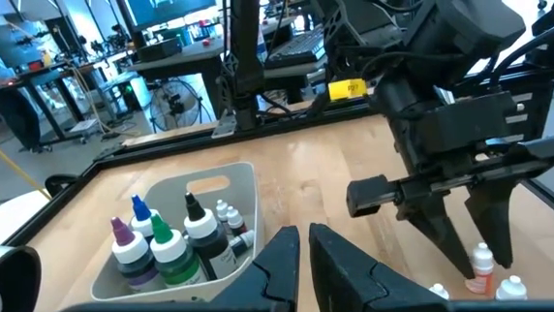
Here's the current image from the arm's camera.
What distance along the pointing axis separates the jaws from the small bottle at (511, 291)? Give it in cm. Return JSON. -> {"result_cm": 8}
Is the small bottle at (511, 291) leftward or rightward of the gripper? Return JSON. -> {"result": "right"}
